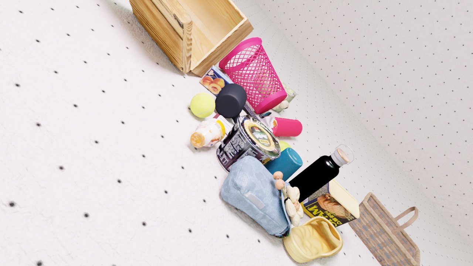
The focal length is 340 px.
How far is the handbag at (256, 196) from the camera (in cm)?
74.7
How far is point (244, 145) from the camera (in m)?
0.778
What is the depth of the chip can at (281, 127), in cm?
120.7
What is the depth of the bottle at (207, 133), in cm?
80.1
